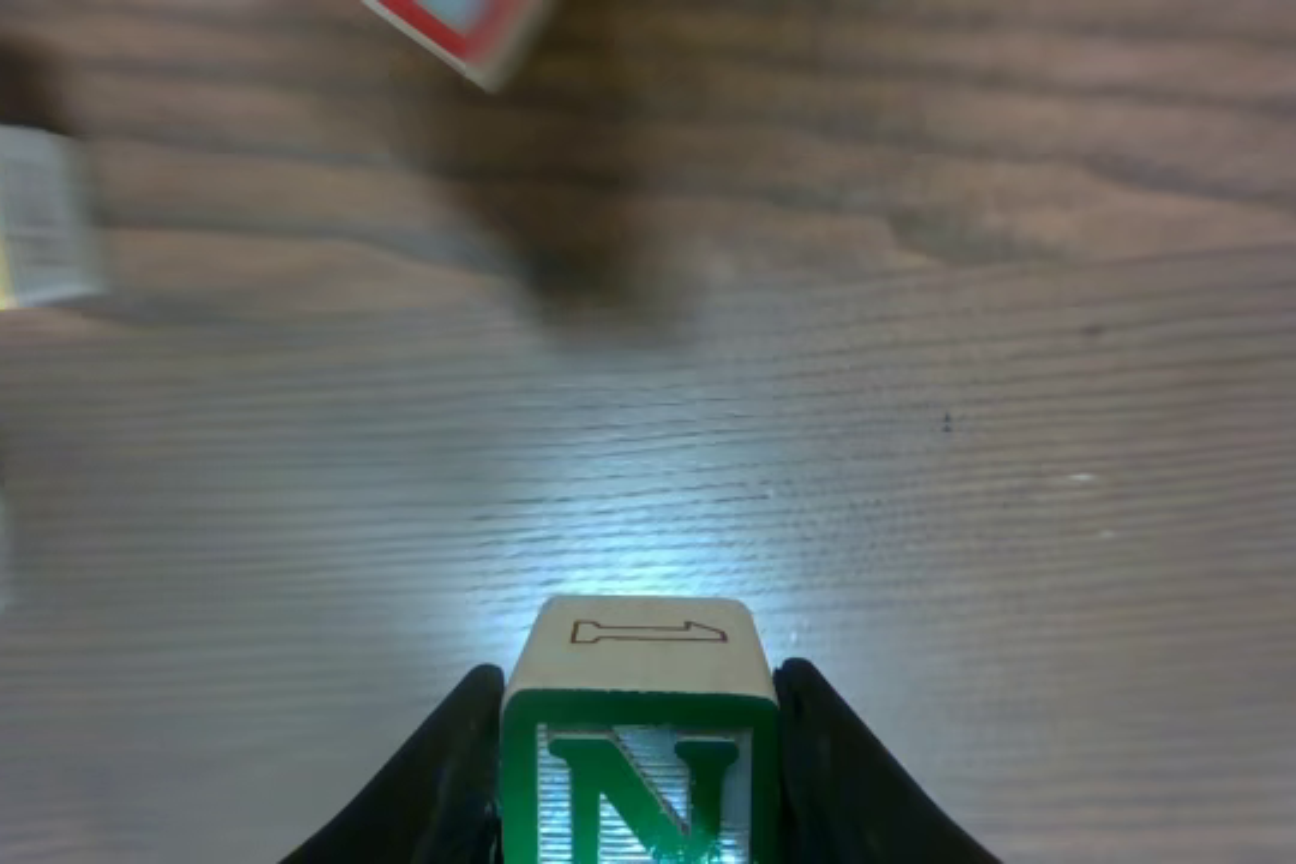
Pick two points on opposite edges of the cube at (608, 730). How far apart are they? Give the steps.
Actual span ≈ 2.7 cm
Edges: (502, 730), (776, 730)
Span in the image = 776 - 502 = 274 px
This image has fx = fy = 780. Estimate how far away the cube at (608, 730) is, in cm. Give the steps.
Distance from the camera = focal length * actual span / span in the image = 780 * 2.7 / 274 = 7.7 cm
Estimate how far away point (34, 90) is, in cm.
14.8
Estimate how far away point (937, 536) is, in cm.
18.9
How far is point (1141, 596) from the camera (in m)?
0.199
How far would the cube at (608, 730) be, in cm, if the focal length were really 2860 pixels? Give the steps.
Distance from the camera = focal length * actual span / span in the image = 2860 * 2.7 / 274 = 28.2 cm
